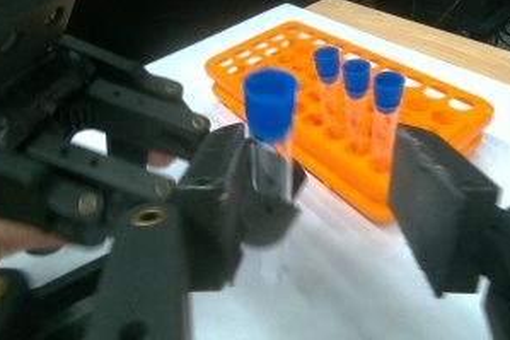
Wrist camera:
Which sideways nudge to the blue-capped test tube at 389,79 is the risky one with the blue cap at 268,84 nearby, left or right from the camera's view? Answer: Left.
Pushing the orange rack at 440,108 from its left side in the image, would it travel toward the middle or the edge of the photo? Answer: The edge.
Suppose the arm on whichever side of the frame is closer handles the orange rack at 440,108. Is that the left-side arm? Answer: No.
To help someone find the blue-capped test tube at 389,79, should I tell them to look left of the blue cap at 268,84 in the image? Answer: No.
